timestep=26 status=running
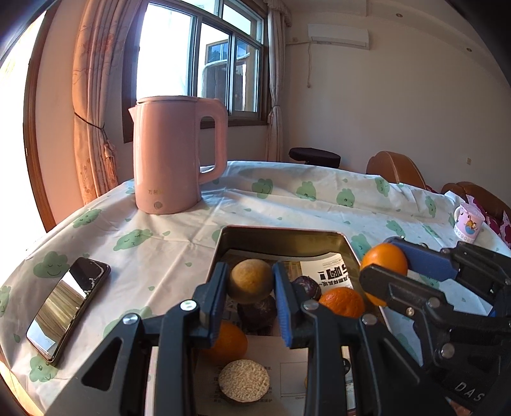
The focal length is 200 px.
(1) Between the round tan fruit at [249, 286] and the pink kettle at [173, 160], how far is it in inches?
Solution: Approximately 11.2 inches.
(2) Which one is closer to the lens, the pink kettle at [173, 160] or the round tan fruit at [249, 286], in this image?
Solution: The round tan fruit.
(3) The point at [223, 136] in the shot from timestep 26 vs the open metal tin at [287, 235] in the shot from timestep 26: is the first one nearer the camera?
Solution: No.
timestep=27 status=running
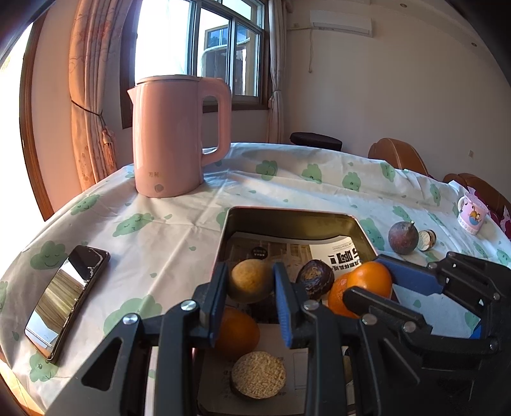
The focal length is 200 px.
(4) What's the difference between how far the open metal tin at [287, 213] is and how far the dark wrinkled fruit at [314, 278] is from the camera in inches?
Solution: Approximately 2.2 inches.
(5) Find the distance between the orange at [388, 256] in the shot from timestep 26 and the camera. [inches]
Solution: Approximately 3.7 inches.
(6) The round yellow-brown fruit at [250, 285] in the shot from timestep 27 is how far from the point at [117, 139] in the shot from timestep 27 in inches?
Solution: Approximately 40.9 inches.
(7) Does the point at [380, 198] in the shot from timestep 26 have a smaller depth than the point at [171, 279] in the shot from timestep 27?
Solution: No.
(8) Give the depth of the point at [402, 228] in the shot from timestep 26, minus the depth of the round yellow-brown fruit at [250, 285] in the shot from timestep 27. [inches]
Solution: 9.0 inches.
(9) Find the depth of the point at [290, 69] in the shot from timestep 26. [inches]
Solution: Approximately 79.1 inches.
